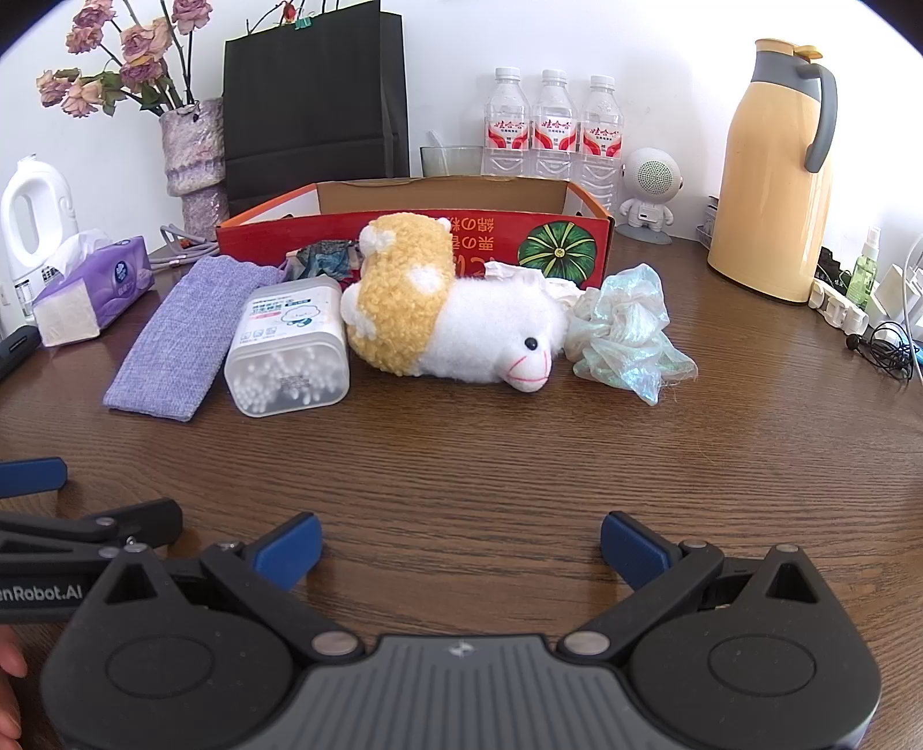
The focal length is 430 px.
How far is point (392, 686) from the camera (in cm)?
4.7
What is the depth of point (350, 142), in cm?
44.0
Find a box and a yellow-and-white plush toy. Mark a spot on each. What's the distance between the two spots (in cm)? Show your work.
Box: at (546, 225), depth ≈ 27.8 cm
Yellow-and-white plush toy: at (415, 318), depth ≈ 19.9 cm
Offset across the image ≈ 12.0 cm
Depth offset = 27.8 − 19.9 = 7.9 cm
Straight-line distance = √(offset across the image² + depth offset²) = √(12.0² + 7.9²) = 14.4 cm
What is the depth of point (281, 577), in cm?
9.7
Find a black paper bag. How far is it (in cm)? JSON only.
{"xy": [315, 100], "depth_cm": 40.8}
